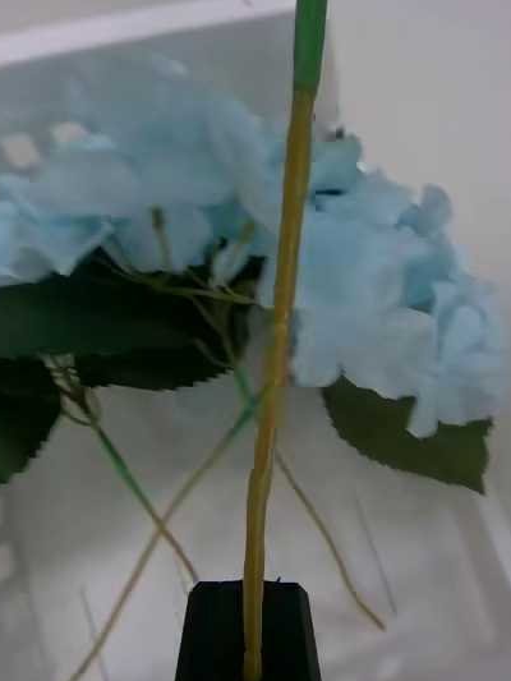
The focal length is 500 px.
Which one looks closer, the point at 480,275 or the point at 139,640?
the point at 139,640

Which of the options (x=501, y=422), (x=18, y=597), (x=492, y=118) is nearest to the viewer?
(x=18, y=597)

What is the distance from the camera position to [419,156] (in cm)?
36.1

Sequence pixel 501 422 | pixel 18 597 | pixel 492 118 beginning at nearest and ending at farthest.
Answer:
pixel 18 597 → pixel 501 422 → pixel 492 118

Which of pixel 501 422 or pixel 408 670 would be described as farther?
pixel 501 422

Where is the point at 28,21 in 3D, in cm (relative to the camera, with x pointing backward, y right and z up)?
(-35.3, -16.1, 22.7)

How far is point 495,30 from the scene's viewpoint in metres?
0.39

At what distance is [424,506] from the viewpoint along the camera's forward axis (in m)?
0.30

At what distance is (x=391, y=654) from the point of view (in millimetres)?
275

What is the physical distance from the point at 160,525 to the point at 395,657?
0.15 metres

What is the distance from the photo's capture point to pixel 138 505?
0.926 feet

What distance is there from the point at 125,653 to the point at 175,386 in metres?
0.16

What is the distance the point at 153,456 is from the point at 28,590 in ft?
0.31

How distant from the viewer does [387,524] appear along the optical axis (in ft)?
0.96

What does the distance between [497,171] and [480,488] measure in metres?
0.23

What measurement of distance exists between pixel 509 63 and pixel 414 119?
0.323 feet

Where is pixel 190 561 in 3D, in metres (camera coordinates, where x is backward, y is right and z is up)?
(-0.278, -0.036, -0.124)

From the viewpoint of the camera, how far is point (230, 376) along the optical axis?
11.97 inches

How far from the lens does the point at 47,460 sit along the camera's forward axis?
0.28m

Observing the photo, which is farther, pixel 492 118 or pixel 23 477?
pixel 492 118

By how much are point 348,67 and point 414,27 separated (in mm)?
68

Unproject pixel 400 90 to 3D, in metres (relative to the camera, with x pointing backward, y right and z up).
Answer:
(-0.372, 0.108, 0.186)

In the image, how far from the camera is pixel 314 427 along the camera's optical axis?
30.3 centimetres
